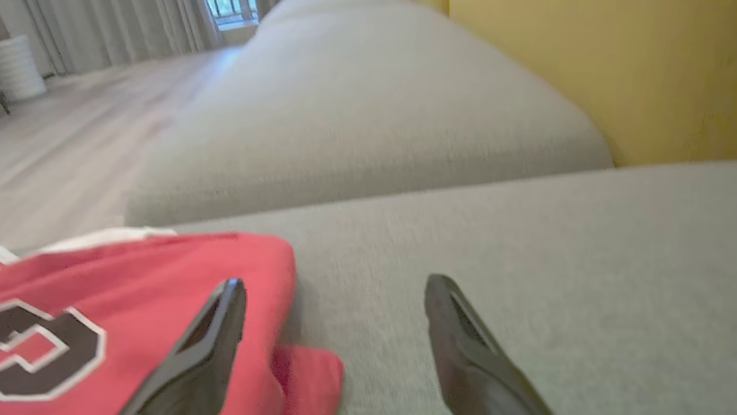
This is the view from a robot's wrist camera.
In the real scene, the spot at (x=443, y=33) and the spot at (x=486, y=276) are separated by 75.7 cm, point to point.
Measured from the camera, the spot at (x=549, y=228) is 26.0 cm away.
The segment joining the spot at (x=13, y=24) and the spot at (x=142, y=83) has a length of 107.6 cm.
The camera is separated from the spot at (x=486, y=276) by 22.2 cm.
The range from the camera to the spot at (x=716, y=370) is 16.4 cm.
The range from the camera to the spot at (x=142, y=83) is 265.3 cm.
